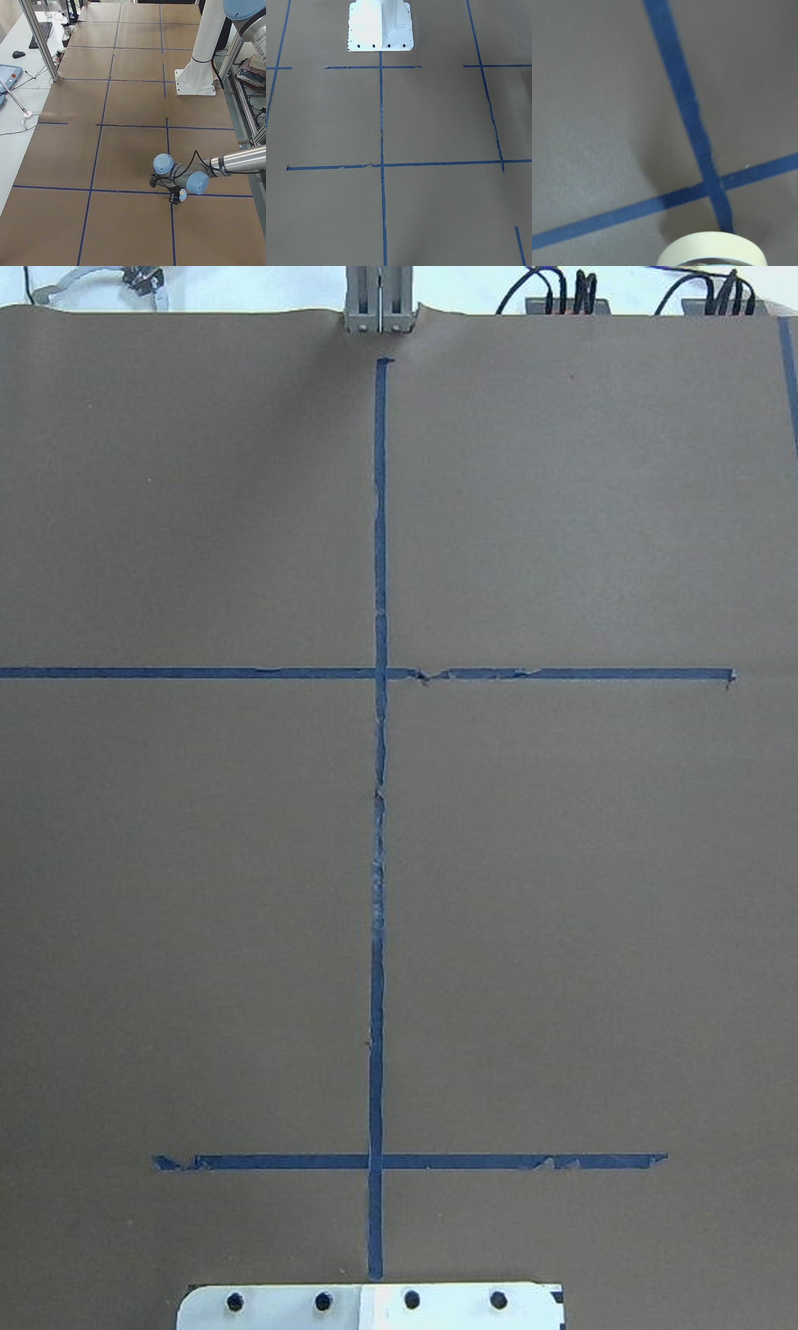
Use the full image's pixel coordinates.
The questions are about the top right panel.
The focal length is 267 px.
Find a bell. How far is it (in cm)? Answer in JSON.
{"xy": [709, 253], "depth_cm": 12.2}
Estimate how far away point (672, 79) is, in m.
0.132
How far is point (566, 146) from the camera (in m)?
0.146
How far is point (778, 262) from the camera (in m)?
0.181
